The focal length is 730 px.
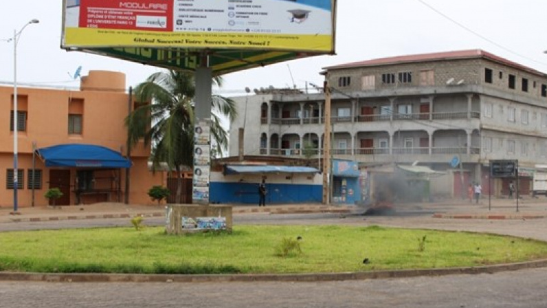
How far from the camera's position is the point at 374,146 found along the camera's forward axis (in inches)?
2787

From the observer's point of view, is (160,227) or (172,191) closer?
(160,227)

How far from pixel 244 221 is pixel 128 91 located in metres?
16.4

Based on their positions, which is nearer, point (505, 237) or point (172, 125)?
point (505, 237)

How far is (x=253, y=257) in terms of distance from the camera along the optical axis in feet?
46.8

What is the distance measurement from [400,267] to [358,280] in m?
1.18

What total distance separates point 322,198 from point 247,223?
68.4 ft

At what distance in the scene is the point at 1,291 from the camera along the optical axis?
11.0 metres

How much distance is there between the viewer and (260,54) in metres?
22.2

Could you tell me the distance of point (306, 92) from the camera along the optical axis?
74.0 metres

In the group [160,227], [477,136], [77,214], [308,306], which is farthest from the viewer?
[477,136]

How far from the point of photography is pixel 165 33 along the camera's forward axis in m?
19.3

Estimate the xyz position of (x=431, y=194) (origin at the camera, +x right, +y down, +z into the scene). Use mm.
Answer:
(12452, 3174, 57081)

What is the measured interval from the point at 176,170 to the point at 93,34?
76.9ft

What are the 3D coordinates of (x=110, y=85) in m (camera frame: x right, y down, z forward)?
(-9.46, -3.98, 42.49)

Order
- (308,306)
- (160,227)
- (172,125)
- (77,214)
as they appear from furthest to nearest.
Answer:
(172,125)
(77,214)
(160,227)
(308,306)

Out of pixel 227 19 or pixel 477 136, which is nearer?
pixel 227 19

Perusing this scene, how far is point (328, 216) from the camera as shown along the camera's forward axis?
109ft

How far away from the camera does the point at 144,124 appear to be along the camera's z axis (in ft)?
134

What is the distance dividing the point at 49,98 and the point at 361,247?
2772 centimetres

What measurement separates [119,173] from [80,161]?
13.2 feet

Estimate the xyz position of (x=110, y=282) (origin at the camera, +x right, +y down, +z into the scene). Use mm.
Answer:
(-2662, 2111, 11918)

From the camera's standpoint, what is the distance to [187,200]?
4642cm
